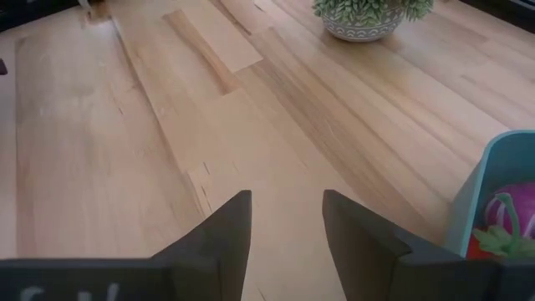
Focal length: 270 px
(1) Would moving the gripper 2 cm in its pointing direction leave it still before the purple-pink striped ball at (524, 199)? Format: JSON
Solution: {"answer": true}
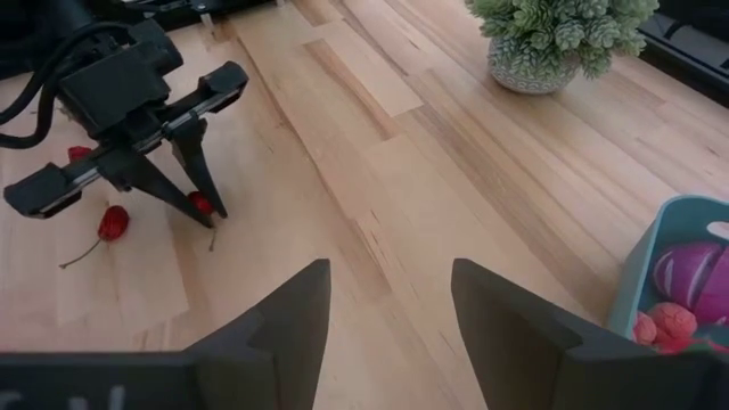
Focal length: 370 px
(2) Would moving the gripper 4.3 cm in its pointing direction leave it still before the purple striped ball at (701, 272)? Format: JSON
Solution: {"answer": true}
